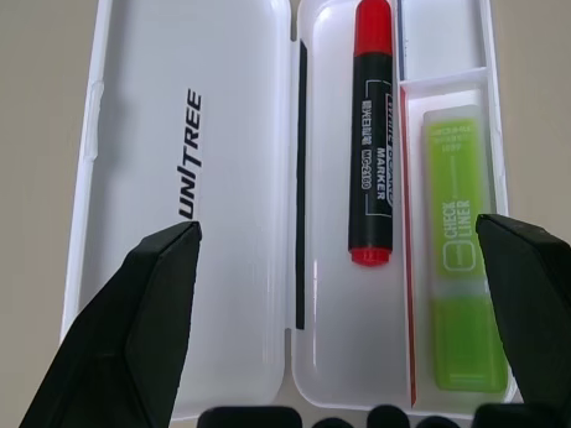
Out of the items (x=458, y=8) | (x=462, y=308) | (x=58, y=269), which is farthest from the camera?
(x=58, y=269)

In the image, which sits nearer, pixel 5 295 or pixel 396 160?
pixel 396 160

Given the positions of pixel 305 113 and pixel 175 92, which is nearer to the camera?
pixel 175 92

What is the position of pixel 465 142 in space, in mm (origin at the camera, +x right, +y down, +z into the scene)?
(72, -29, 193)

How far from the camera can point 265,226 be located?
211 mm

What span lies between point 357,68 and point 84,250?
13.6 centimetres

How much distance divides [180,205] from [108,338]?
11.2cm

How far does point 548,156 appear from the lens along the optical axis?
19.0 cm

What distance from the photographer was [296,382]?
0.198 metres

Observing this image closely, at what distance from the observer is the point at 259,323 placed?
200 mm

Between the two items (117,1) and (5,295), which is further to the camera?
(5,295)

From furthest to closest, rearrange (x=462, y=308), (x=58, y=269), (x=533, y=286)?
(x=58, y=269), (x=462, y=308), (x=533, y=286)

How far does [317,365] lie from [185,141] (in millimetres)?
105

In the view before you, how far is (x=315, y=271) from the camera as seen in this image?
210 mm

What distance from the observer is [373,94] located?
0.211 meters

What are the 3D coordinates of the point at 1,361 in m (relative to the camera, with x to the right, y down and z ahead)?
(-0.160, 0.084, 0.280)

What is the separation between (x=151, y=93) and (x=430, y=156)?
0.113 m

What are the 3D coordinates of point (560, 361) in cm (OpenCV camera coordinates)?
(4.6, 2.5, 7.9)

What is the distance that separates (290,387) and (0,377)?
18.0 cm

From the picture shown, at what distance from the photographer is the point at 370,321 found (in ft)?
0.644

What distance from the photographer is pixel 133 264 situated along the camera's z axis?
97 mm

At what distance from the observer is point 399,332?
19.1cm
